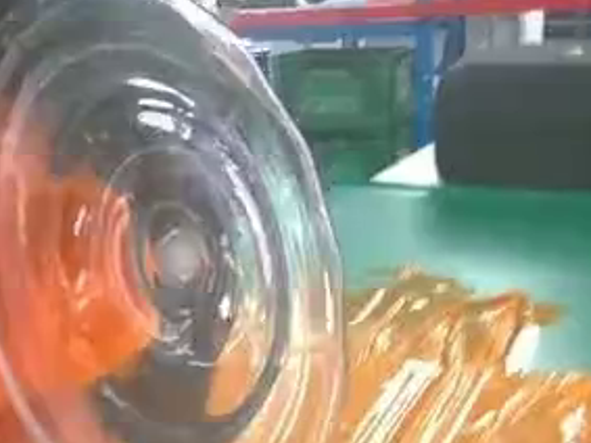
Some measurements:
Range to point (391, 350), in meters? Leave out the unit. 0.422
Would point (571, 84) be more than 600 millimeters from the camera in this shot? Yes
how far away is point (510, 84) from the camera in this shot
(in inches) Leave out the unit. 29.3
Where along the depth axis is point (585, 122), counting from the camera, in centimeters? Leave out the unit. 72.7
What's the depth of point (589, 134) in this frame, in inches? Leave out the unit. 28.6
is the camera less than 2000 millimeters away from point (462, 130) Yes
